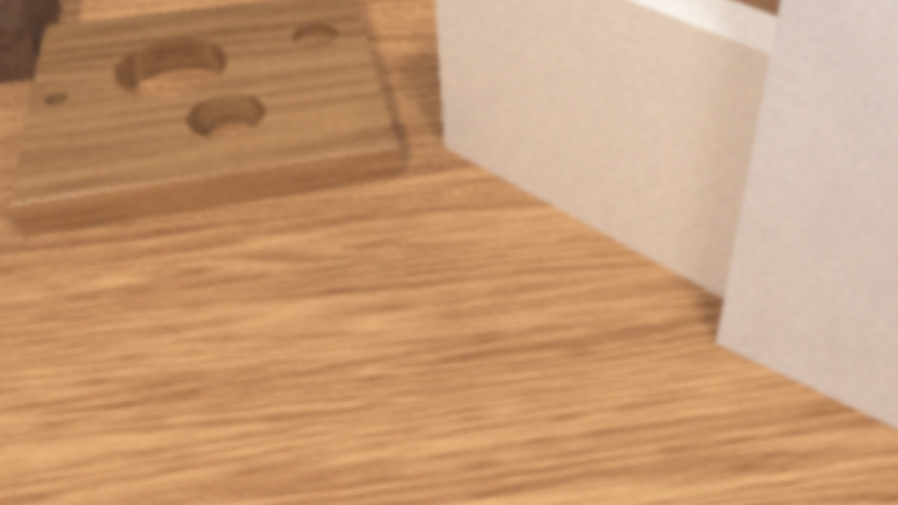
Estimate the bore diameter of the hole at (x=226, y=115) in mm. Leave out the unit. 34
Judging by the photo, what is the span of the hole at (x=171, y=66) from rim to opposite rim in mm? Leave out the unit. 52
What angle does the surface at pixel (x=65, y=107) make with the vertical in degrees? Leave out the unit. 86
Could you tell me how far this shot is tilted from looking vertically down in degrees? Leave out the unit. 48
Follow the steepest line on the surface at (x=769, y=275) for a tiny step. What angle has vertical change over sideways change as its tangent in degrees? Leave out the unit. 90
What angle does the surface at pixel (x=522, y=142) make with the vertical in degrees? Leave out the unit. 0
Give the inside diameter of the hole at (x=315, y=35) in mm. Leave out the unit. 23
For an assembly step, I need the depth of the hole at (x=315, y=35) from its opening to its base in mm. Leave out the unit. 6
